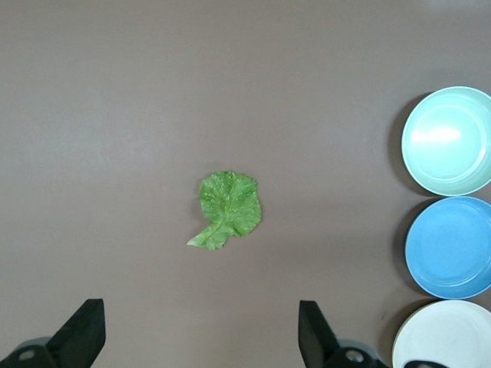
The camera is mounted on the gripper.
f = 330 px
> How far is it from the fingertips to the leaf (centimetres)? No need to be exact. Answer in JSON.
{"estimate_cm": 45}
